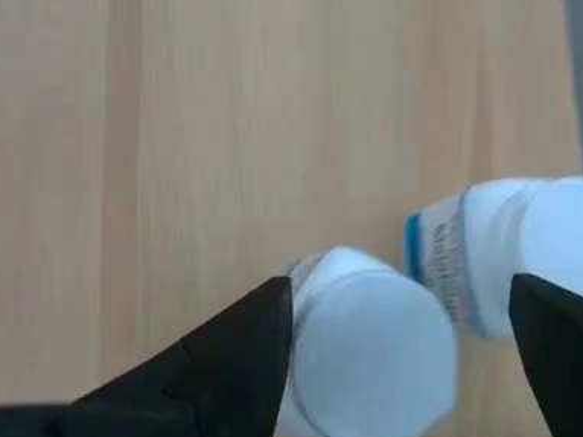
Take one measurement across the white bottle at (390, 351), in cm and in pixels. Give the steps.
Real size ≈ 3.0 cm
Endpoints: (292, 345), (455, 356)
Apparent size = sqrt((455 - 292)^2 + (356 - 345)^2) = 163 px
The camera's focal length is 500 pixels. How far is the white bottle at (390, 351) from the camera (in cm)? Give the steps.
Distance = focal length * real size / apparent size = 500 * 3.0 / 163 = 9.2 cm
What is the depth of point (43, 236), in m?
0.30
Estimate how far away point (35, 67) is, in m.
0.31
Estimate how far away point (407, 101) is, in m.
0.21
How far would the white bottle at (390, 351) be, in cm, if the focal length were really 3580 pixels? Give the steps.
Distance = focal length * real size / apparent size = 3580 * 3.0 / 163 = 65.9 cm
